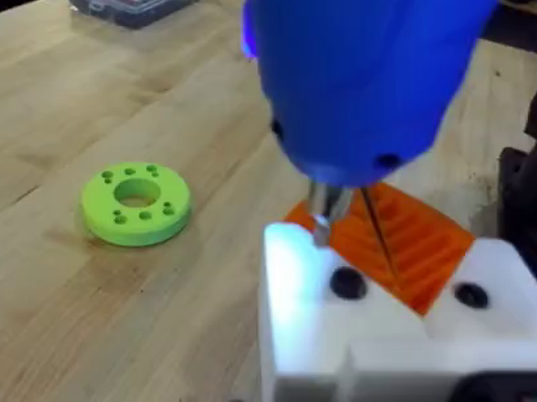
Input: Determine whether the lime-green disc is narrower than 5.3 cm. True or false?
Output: False
